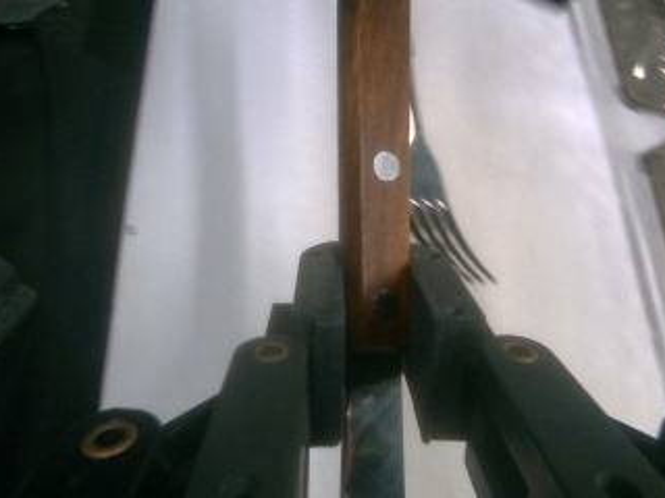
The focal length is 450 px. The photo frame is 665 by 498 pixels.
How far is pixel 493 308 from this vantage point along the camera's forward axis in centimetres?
17.8

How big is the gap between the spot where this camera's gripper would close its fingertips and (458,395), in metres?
0.046

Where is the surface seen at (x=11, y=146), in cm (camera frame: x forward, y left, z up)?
(19.5, 14.0, 4.5)

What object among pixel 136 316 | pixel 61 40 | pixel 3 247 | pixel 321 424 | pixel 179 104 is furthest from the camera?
pixel 61 40

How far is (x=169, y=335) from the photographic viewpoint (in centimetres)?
13.1

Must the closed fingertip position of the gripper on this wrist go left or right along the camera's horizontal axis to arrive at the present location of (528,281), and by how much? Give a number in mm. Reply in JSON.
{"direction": "right", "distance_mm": 74}

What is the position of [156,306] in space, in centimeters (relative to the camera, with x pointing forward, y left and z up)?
(13.2, 5.2, -1.7)

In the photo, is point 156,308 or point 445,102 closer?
point 156,308

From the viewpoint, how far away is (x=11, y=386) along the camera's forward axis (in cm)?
16.4

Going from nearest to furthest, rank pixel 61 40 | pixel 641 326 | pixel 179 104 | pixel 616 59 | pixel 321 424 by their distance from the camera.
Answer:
pixel 321 424 < pixel 179 104 < pixel 641 326 < pixel 61 40 < pixel 616 59

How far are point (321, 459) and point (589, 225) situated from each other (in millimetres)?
169

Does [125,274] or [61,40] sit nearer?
[125,274]

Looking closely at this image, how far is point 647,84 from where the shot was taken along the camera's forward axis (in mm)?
244

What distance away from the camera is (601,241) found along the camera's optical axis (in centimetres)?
21.4

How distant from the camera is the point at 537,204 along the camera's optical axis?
20.6 cm

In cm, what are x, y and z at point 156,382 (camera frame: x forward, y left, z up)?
(12.6, 4.9, -3.8)

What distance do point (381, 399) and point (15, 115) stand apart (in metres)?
0.211

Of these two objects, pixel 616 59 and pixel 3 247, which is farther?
pixel 616 59

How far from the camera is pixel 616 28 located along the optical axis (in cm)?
26.1

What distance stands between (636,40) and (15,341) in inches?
13.26

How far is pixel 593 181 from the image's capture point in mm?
226

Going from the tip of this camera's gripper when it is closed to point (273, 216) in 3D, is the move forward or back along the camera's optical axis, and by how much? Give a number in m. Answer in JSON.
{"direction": "forward", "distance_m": 0.042}

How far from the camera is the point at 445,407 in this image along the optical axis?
7.2 cm

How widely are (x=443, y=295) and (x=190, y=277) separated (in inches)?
3.48

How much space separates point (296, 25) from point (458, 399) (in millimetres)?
165

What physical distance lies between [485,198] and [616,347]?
0.088 meters

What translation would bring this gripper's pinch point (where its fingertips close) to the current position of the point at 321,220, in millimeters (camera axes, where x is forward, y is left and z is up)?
(49, 12, 17)
